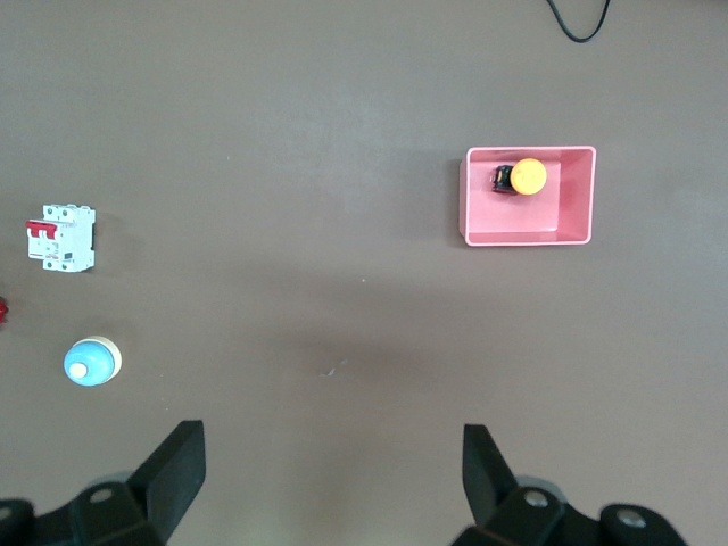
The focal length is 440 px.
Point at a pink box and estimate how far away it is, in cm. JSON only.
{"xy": [552, 216], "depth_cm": 56.4}
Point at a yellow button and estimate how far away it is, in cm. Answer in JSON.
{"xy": [529, 171], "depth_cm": 47.7}
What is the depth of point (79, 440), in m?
0.609
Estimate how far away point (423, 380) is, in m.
0.599
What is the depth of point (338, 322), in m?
0.585
